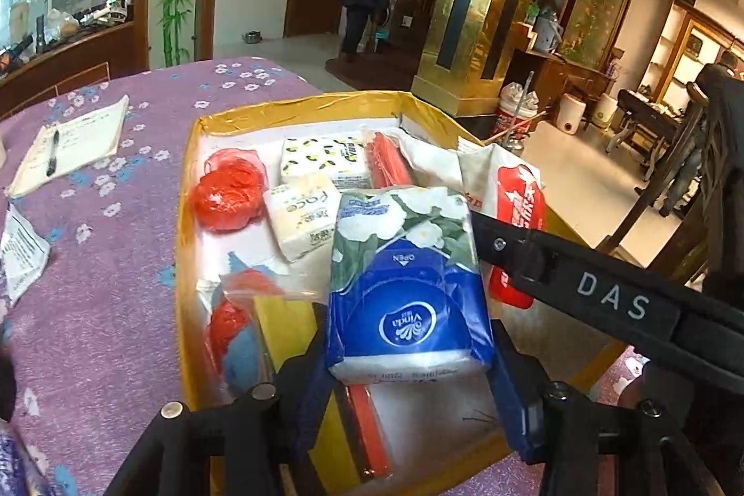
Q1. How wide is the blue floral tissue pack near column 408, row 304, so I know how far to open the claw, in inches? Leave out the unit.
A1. 1.9

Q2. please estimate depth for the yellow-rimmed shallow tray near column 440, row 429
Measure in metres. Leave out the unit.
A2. 0.141

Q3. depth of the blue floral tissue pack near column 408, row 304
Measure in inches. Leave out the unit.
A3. 4.0

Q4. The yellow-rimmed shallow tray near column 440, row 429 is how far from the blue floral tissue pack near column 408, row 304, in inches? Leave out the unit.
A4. 3.3

